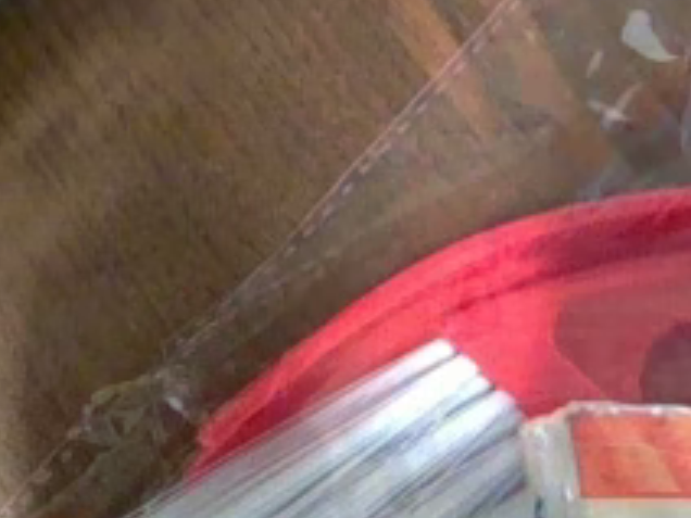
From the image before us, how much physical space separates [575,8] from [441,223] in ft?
0.148

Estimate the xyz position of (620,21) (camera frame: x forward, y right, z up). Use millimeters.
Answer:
(194, 44, 40)

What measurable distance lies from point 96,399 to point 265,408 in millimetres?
29

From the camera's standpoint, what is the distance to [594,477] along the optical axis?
13.4 cm

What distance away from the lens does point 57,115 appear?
0.174 m

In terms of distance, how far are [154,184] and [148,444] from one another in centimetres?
4.3

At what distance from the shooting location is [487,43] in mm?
190

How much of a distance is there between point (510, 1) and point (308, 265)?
59 millimetres

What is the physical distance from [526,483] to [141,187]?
75 millimetres

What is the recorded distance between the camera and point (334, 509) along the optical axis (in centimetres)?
15.9

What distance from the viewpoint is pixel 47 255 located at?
16.9 centimetres

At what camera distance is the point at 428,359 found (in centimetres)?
16.4

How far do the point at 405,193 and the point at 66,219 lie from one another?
5.6 cm

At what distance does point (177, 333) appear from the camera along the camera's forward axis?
171 mm

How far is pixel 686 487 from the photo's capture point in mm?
133

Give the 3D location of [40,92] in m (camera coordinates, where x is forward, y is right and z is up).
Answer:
(0.174, -0.052, 0.028)

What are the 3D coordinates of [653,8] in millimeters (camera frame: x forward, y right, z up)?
(195, 50, 42)

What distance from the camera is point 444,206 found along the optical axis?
0.181m
